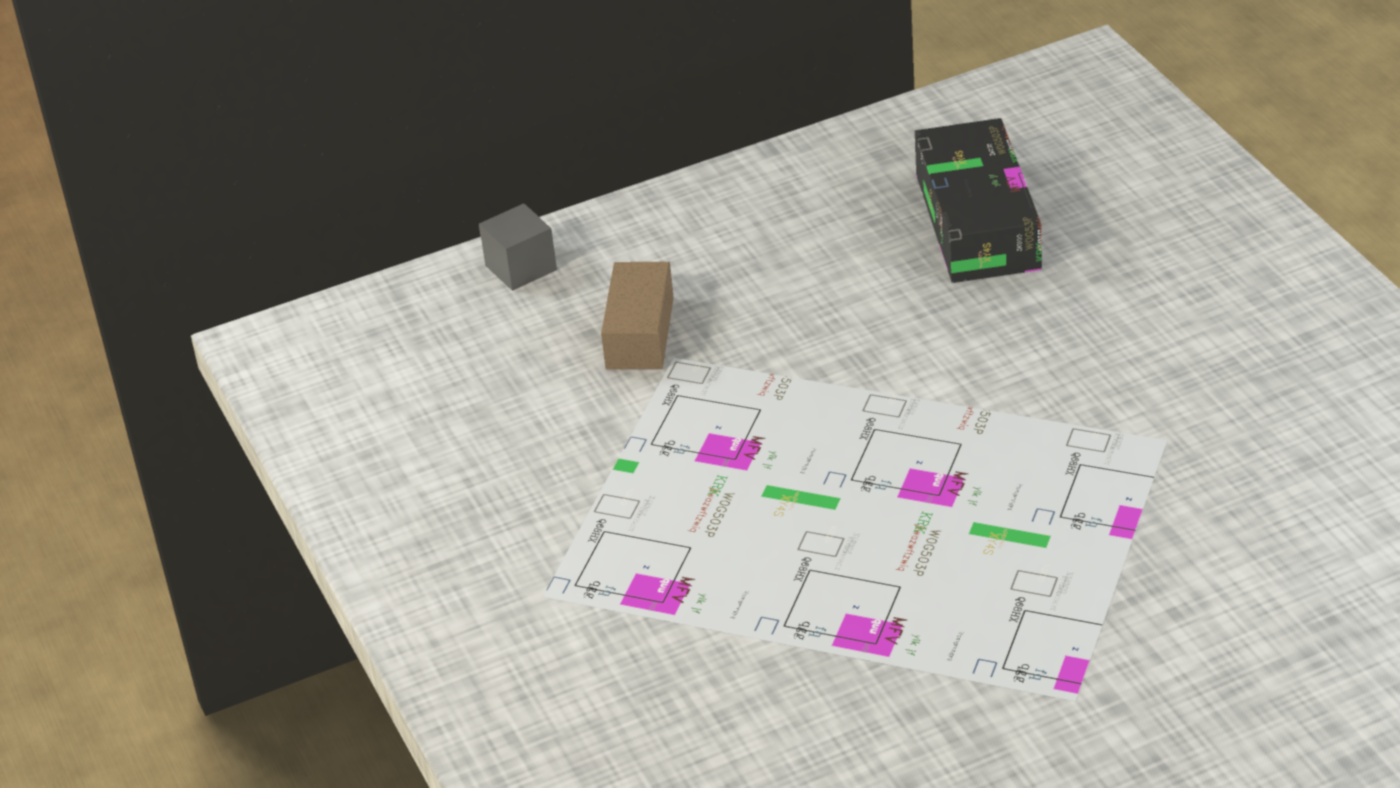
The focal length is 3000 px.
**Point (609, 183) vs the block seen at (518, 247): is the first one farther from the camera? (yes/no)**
Yes.

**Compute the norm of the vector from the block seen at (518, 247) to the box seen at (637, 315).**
Close to 0.10 meters.

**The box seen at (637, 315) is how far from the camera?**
1.77 meters, roughly.

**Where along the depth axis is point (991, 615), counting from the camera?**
Point (991, 615) sits about 1.60 meters away.

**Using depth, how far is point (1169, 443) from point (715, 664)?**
Somewhere around 0.30 meters.

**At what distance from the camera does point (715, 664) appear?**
Maybe 1.59 meters.

